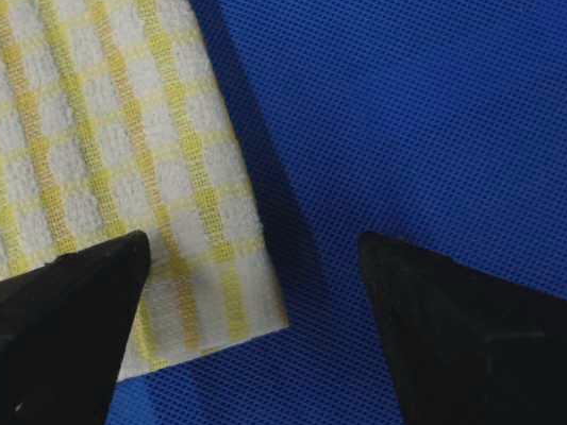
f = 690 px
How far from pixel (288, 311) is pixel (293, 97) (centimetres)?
about 5.5 cm
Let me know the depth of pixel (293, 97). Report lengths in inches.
about 7.1 in
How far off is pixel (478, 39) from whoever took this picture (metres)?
about 0.180 m
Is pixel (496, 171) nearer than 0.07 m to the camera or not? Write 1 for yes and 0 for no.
0
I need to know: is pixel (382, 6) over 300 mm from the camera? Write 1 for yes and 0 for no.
0
